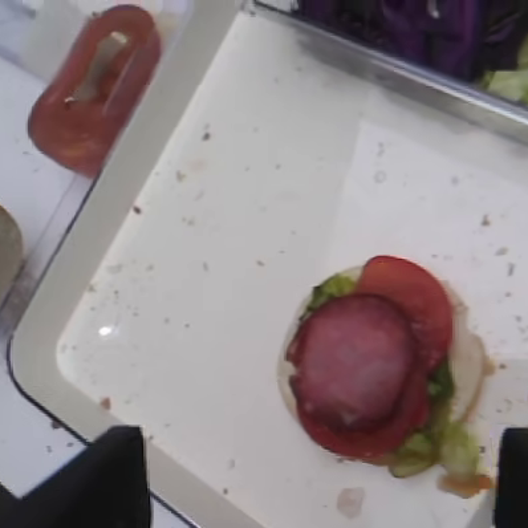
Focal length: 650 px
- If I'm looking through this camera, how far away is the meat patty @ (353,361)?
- 26.7 cm
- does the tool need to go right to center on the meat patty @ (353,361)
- yes
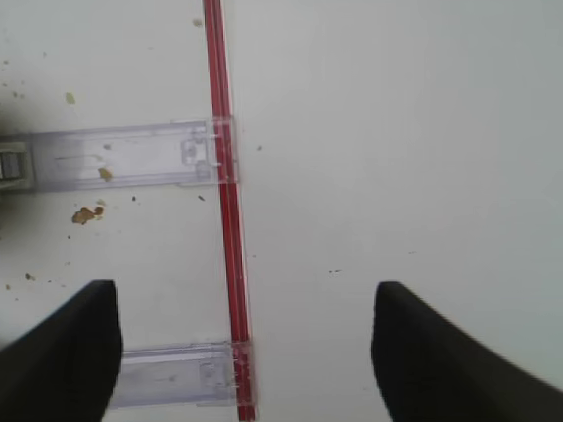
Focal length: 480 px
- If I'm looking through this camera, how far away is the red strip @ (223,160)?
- 27.9 cm
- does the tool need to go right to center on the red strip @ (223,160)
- no
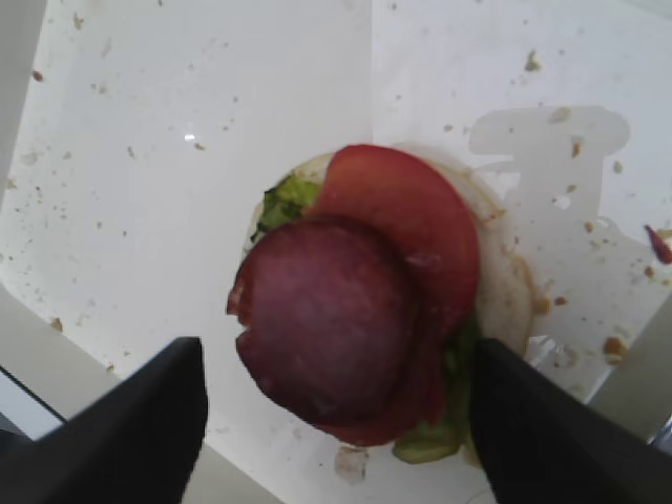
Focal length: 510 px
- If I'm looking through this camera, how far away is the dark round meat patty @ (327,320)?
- 13.1 cm
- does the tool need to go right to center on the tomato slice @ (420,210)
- yes
